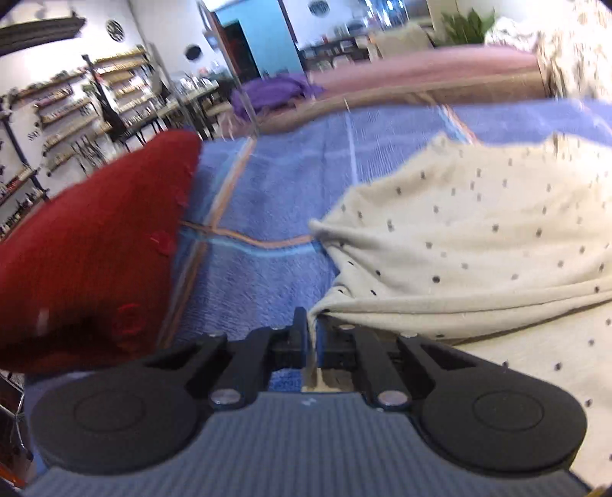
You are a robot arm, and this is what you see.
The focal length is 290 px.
The spot at [478, 244] to the spot at [95, 249], how far?
Answer: 0.23 m
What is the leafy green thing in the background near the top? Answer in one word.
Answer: Plant
Farther one, point [500, 48] or point [93, 158]?
Answer: point [93, 158]
is the spot at [95, 249] more distant from the lens than the spot at [478, 244]
Answer: no
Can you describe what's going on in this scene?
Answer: A dark gripper is at the edge of a cream fabric with small dark dots, which lies over a blue patterned cloth. A plump red item sits on the left, and something purple lies further back. The blurry background shows a room with racks on the wall and a green plant.
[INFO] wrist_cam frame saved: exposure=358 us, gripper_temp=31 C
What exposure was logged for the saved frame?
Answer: The logged exposure was 358 us.
Measure the straight-line distance from point [369, 185] to point [174, 53].
Answer: 5.38 m
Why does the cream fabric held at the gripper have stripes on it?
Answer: It has dark dots, not stripes.
